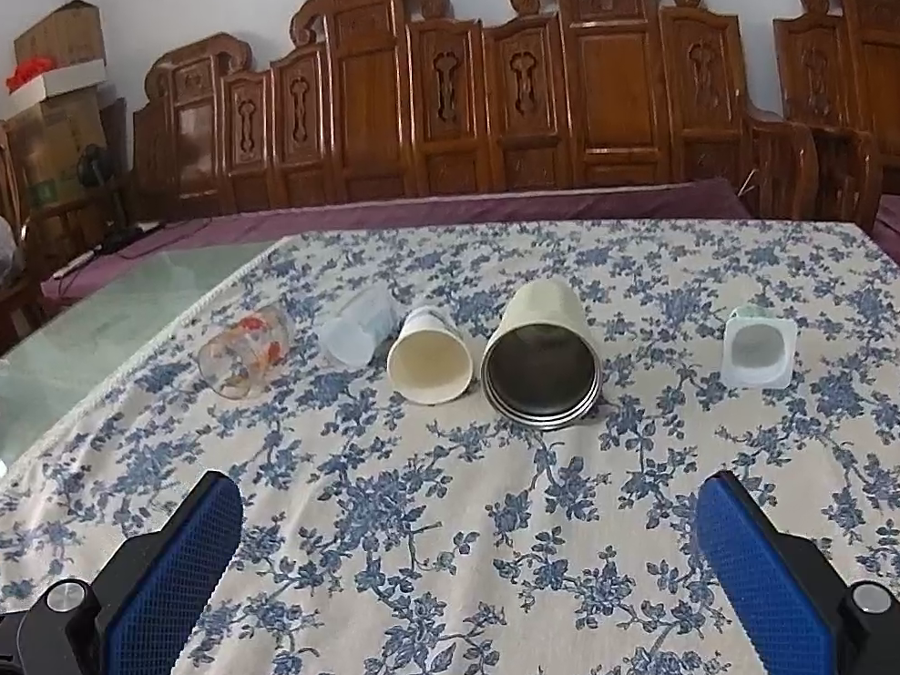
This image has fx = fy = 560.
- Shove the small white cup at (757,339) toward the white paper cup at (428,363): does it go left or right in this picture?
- left
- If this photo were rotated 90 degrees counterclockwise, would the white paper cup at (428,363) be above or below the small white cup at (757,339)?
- below
